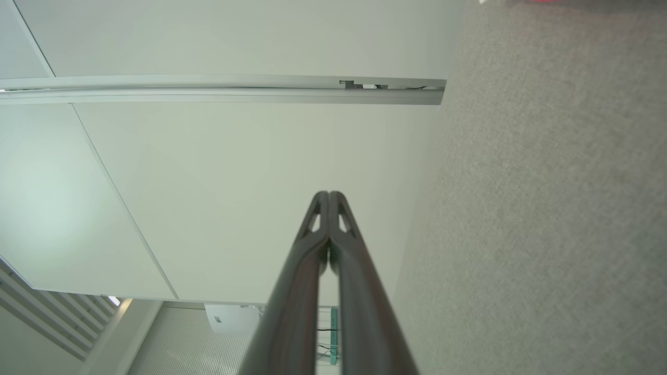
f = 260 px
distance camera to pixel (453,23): 21.3 in.
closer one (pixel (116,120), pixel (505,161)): Pixel (505,161).
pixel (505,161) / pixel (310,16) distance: 20.6 in.
